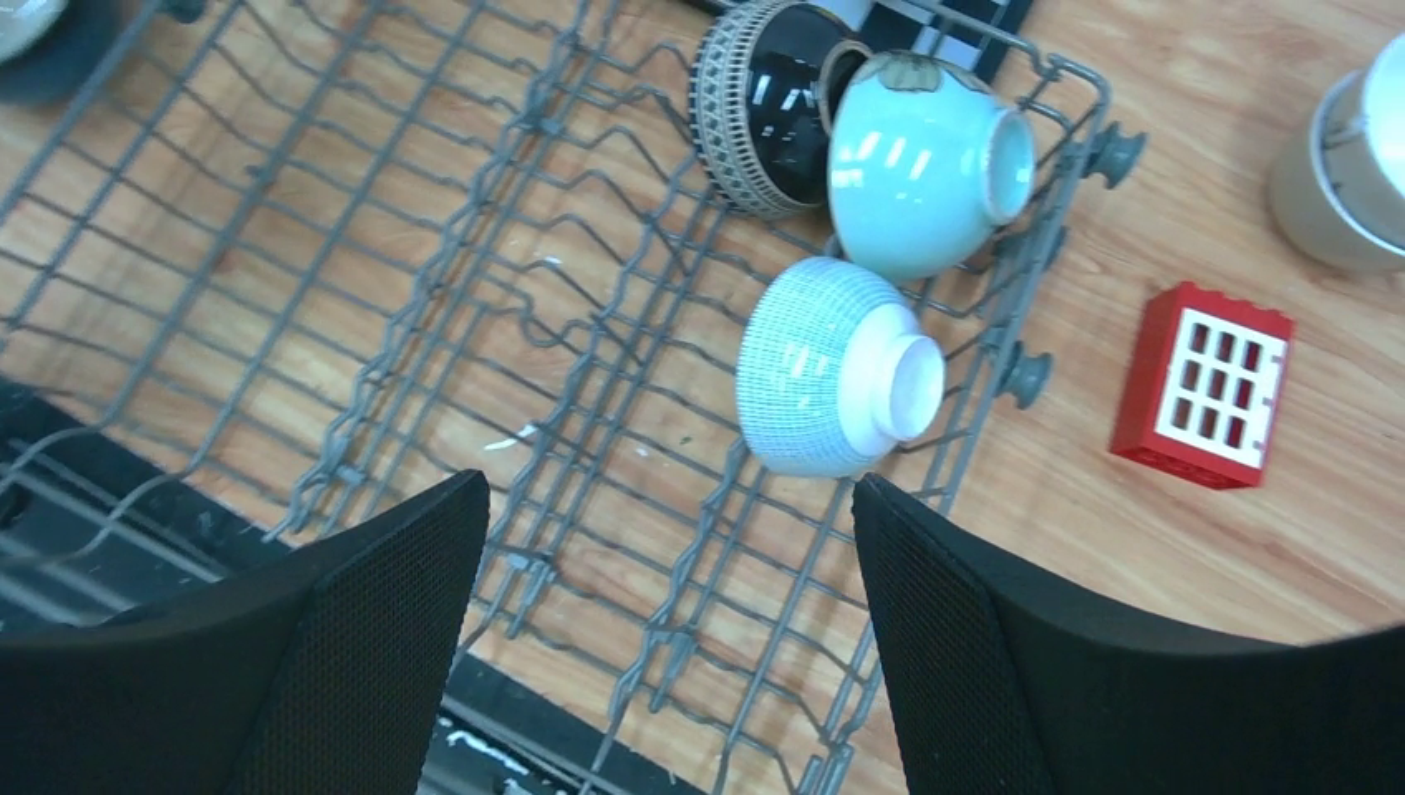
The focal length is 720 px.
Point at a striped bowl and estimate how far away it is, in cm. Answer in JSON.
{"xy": [820, 371], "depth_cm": 30.7}
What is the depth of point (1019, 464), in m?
0.398
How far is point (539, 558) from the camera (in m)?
0.372
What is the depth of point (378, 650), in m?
0.100
